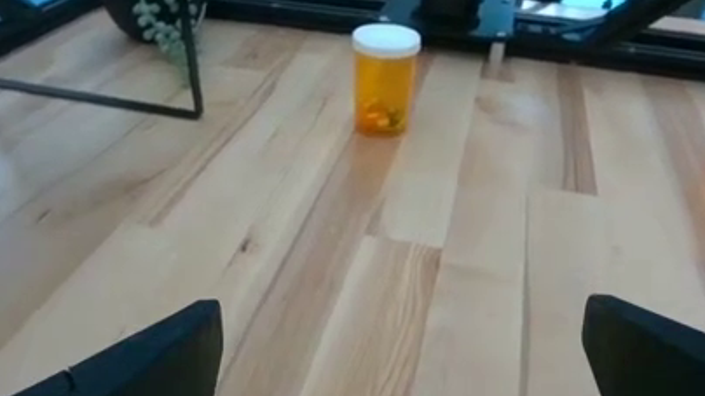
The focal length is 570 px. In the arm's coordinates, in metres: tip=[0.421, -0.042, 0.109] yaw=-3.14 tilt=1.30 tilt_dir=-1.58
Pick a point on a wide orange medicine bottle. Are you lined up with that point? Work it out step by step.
Wide orange medicine bottle: pixel (386, 42)
Spot straight below the gripper: below the picture
Gap right in the picture: about 0.013 m
Gap up in the picture: about 0.289 m
Picture right, in the arm's axes = (cos(yaw), sin(yaw)) = (cos(-3.14), sin(-3.14)) = (-1.000, -0.002)
Picture up, in the arm's axes = (-sin(yaw), cos(yaw)) = (0.002, -1.000)
Move = gap right * picture right + gap up * picture up = 0.013 * (-1.000, -0.002) + 0.289 * (0.002, -1.000) = (-0.012, -0.289) m
New position = tip + move = (0.421, -0.042) + (-0.012, -0.289) = (0.409, -0.331) m
Distance to move = sqrt((-0.012)^2 + (-0.289)^2) = 0.289 m
Lined up (within 0.02 m)? 0.289 >= 0.02, so no
